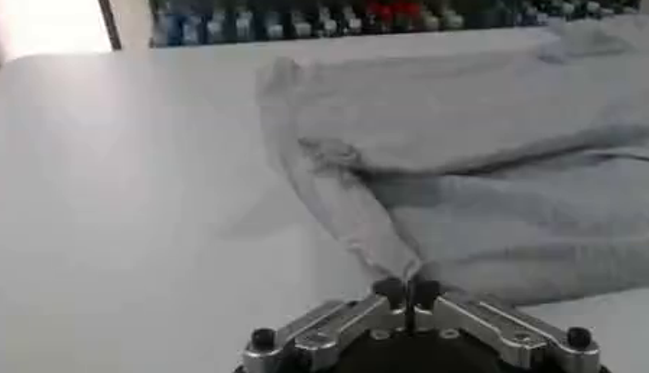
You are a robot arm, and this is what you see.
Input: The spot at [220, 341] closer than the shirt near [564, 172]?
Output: yes
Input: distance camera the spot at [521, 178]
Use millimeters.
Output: 296 millimeters
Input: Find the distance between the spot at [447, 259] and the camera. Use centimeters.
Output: 22.8 centimeters
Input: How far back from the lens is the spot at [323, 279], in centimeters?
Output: 24.0 centimeters
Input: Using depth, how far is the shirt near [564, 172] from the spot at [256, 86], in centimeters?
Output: 26.8 centimeters
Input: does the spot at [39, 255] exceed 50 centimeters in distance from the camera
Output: no
